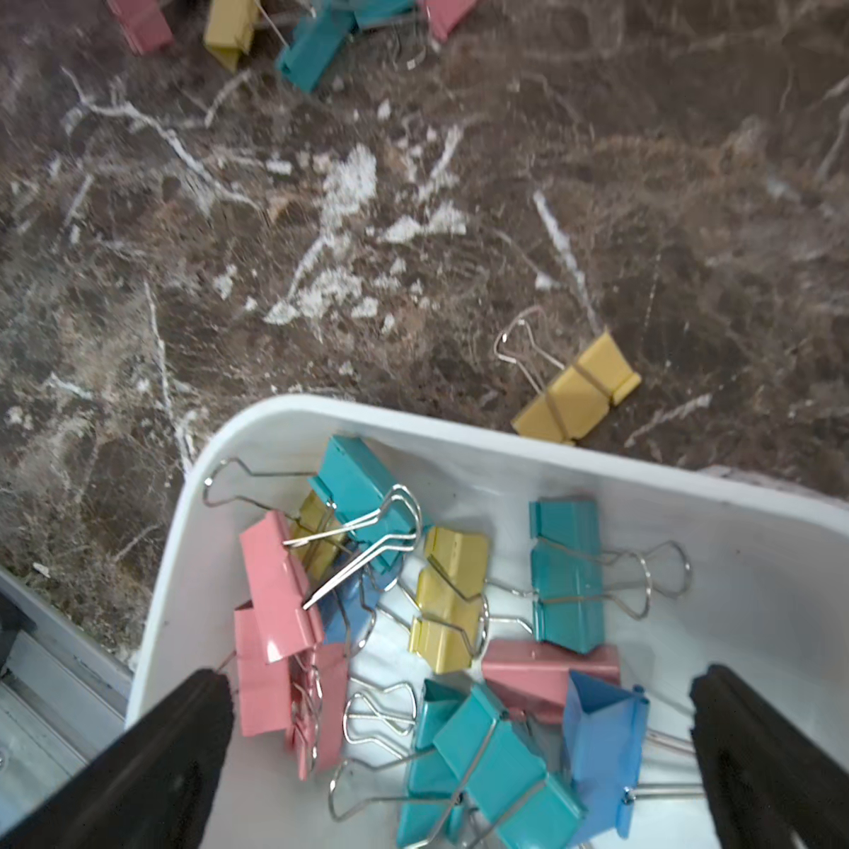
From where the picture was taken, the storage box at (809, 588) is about 16 centimetres away.
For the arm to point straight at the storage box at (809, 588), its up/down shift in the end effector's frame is 3 centimetres down.
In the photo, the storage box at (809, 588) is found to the right of the gripper.
